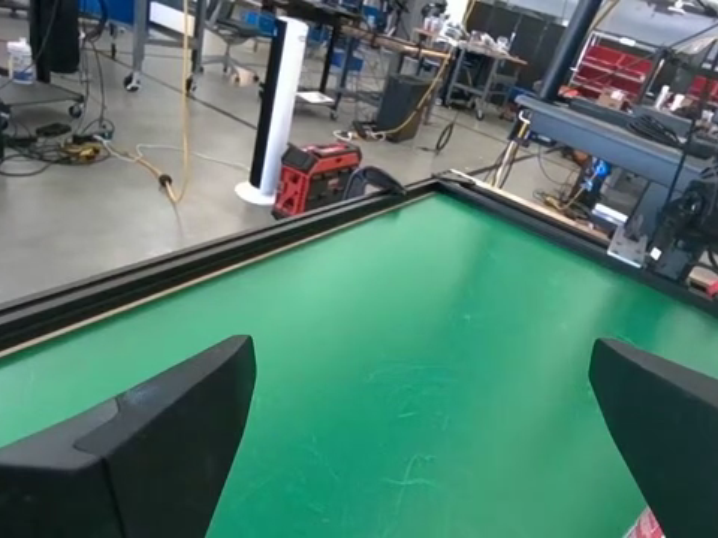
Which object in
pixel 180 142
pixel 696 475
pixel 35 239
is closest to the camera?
pixel 696 475

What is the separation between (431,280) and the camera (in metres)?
0.516

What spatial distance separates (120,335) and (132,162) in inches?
101.13

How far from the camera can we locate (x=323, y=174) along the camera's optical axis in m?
2.386

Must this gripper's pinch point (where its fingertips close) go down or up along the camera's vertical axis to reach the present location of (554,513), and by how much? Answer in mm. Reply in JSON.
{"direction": "down", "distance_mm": 130}

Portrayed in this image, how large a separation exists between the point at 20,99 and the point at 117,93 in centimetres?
103.7

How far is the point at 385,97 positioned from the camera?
3981mm

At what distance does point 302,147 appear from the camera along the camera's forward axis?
2372 mm

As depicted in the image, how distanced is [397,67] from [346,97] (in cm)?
56.6

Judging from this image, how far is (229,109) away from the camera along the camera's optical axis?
3868 millimetres

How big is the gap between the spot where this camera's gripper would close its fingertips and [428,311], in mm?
355

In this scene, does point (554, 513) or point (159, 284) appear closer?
point (554, 513)

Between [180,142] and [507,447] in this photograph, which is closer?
[507,447]

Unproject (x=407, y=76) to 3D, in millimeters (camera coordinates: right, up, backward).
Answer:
(392, 1538, -3867)

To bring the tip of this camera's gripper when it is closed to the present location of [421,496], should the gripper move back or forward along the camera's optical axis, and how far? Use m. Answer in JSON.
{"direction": "forward", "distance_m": 0.169}

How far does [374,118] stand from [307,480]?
160.87 inches

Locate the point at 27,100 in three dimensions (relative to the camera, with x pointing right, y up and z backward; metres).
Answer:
(-1.711, 0.870, -2.569)

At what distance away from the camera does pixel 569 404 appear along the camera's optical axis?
385 millimetres

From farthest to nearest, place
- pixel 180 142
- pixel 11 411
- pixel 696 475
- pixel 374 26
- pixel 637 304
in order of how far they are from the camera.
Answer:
pixel 374 26 > pixel 180 142 > pixel 637 304 > pixel 11 411 > pixel 696 475

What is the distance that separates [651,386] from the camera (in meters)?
0.084

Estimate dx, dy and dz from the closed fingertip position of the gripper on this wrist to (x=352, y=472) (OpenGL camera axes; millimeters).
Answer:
(-19, -99, -172)

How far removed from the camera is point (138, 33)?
3.519 m

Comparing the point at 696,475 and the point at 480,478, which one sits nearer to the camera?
the point at 696,475

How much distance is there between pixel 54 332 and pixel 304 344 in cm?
16.6

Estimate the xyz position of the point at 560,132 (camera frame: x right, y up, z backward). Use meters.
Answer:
(0.447, 0.304, -1.054)

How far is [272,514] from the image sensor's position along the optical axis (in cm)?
24.9

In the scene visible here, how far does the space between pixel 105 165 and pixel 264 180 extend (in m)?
0.791
